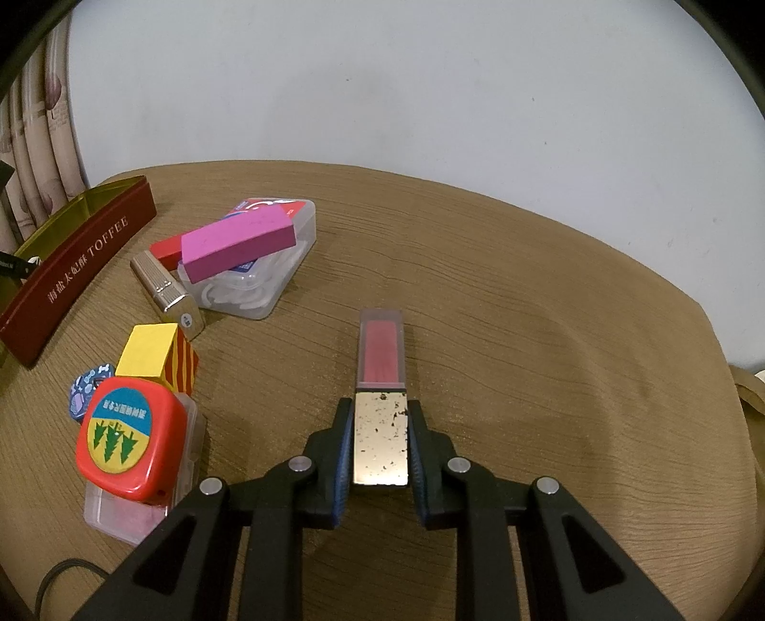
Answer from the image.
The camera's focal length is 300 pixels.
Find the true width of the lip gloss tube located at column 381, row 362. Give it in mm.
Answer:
20 mm
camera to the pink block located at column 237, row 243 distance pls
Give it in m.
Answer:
0.144 m
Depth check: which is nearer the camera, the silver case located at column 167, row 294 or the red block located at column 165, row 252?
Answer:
the silver case
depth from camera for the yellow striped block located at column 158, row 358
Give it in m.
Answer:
0.111 m
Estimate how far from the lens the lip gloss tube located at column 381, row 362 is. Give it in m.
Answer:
0.128 m
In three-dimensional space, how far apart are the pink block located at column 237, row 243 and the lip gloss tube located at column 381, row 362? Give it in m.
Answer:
0.101 m
